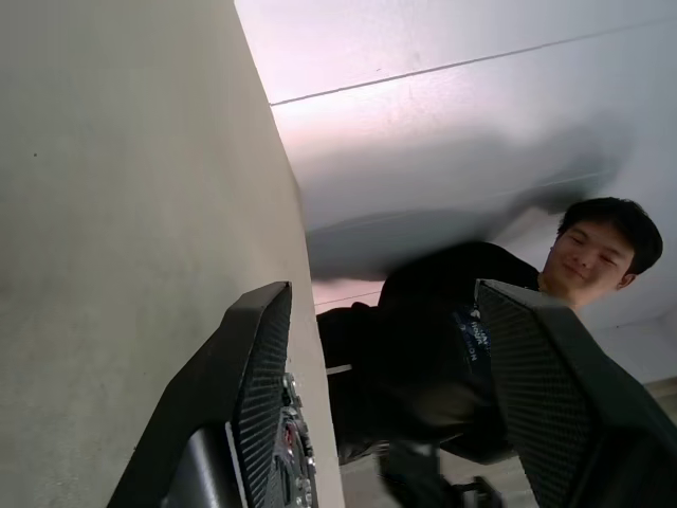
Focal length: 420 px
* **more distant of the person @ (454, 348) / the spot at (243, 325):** the person @ (454, 348)
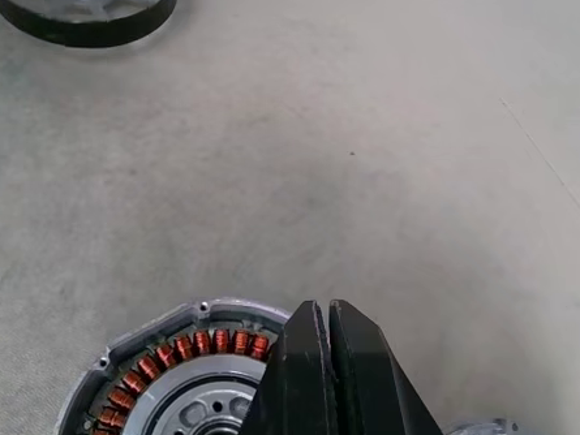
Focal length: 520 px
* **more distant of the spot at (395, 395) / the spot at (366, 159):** the spot at (366, 159)
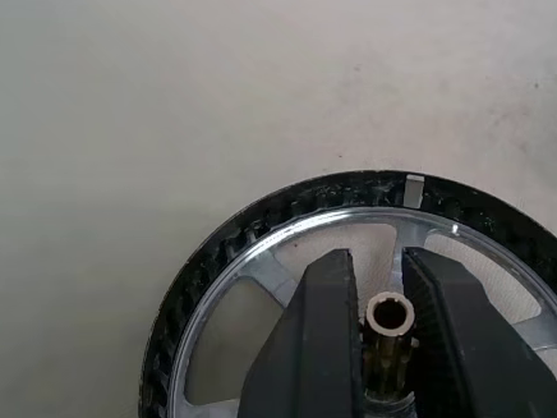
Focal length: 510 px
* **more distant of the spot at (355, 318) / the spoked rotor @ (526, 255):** the spoked rotor @ (526, 255)
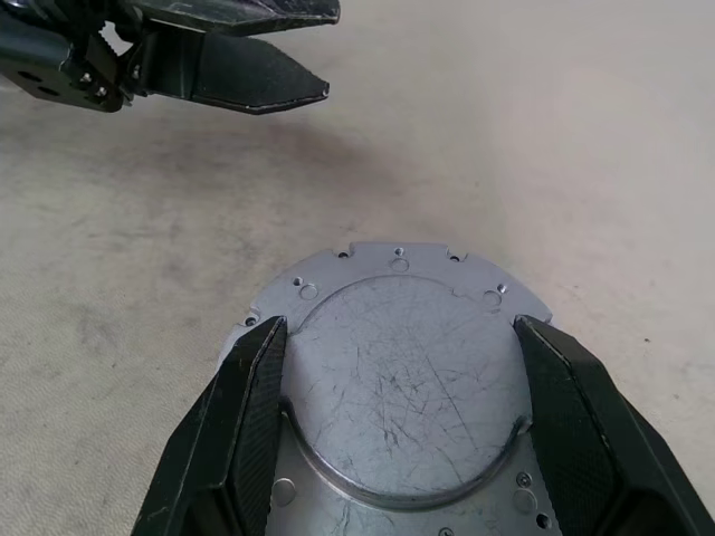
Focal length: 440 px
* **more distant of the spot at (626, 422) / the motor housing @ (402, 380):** the motor housing @ (402, 380)
